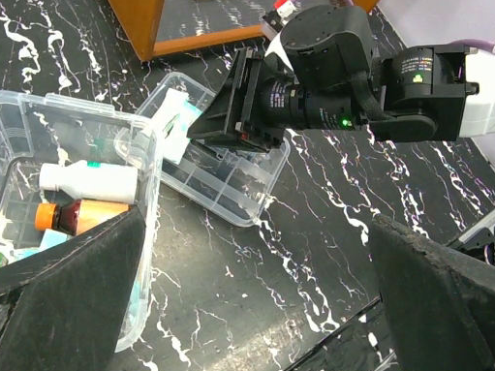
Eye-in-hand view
Is the width of the white bottle at (85, 180) smaller than 2.3 centimetres? (Y/N)
N
If the orange-capped brown bottle at (77, 217) had to go to where the white bottle at (85, 180) is, what would the move be in the camera's left/right, up/down and forward/back directions?
Right 0.1 centimetres; up 3.7 centimetres; forward 1.8 centimetres
